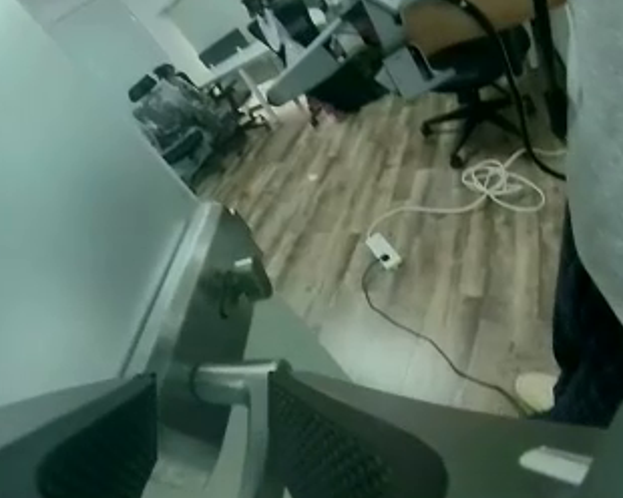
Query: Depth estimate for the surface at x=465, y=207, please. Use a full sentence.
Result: As far as I can tell, the surface at x=465, y=207 is 1.34m from the camera.
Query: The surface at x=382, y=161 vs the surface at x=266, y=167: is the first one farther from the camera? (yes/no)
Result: No
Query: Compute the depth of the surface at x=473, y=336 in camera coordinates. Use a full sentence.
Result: The distance between the camera and the surface at x=473, y=336 comes out to 1.02m.
